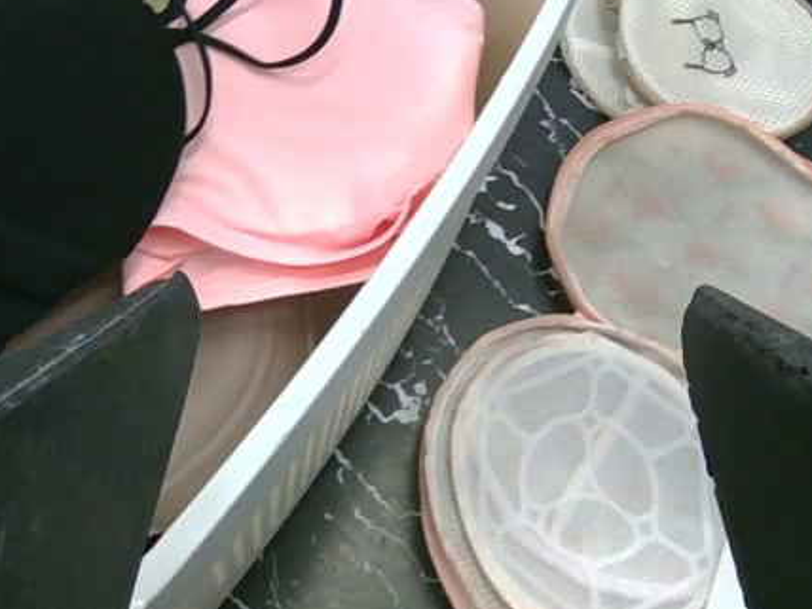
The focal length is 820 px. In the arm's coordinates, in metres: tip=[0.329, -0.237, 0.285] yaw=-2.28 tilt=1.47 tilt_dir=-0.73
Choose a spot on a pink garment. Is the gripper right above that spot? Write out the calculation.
Pink garment: pixel (317, 154)
Where the gripper would land: (338, 579)
Offset right in the picture ≈ -0.028 m
Offset up in the picture ≈ 0.141 m
Picture right, in the arm's axes = (cos(yaw), sin(yaw)) = (cos(-2.28), sin(-2.28)) = (-0.651, -0.759)
Picture up, in the arm's axes = (-sin(yaw), cos(yaw)) = (0.759, -0.651)
Move = offset right · picture right + offset up · picture up = -0.028 · (-0.651, -0.759) + 0.141 · (0.759, -0.651) = (0.125, -0.071) m
New position = tip + move = (0.329, -0.237) + (0.125, -0.071) = (0.454, -0.308) m
Length of the move = √(0.125² + (-0.071)²) = 0.144 m
Lined up (within 0.02 m)? 0.144 ≥ 0.02, so no
